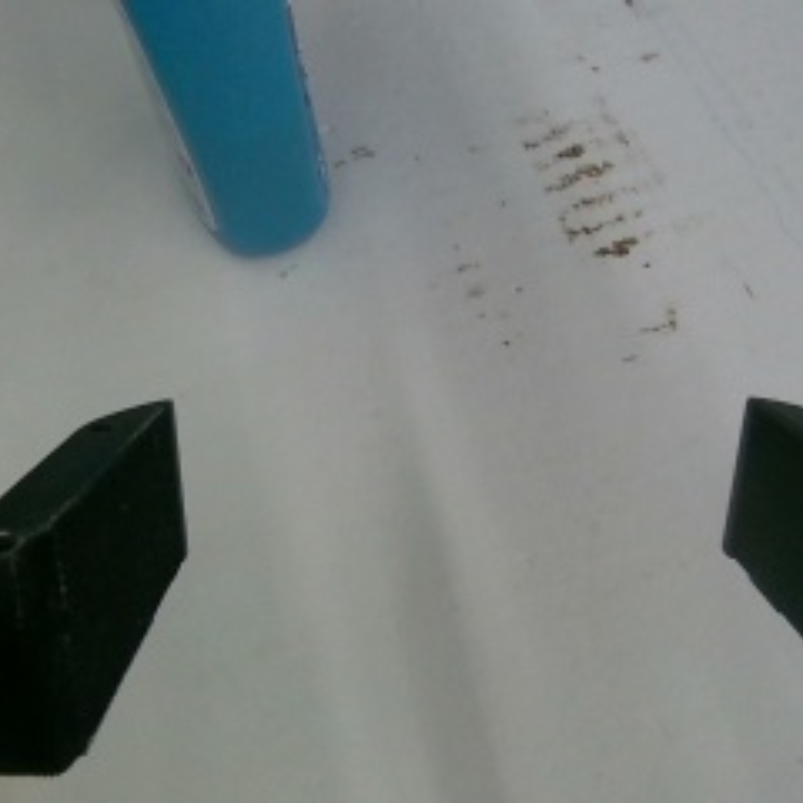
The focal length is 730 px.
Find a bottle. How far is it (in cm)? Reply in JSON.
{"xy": [215, 41], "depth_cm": 18.4}
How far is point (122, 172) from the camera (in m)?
0.282
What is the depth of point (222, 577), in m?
0.221
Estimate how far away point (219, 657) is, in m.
0.212
